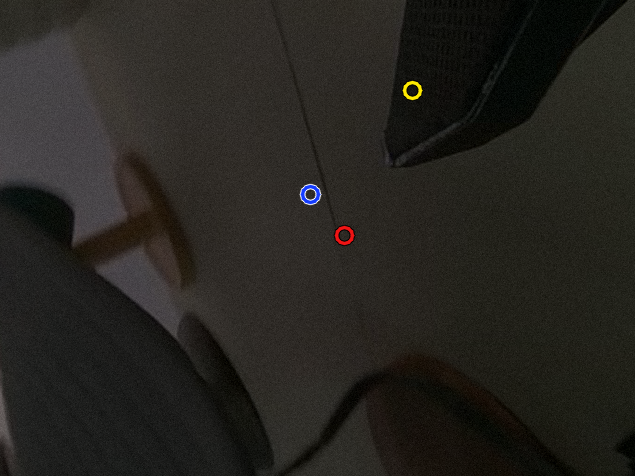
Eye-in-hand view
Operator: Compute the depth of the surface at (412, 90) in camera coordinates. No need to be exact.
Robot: about 0.09 m
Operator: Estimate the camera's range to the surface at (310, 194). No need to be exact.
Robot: about 0.32 m
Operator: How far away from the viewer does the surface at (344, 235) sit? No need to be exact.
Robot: about 0.31 m
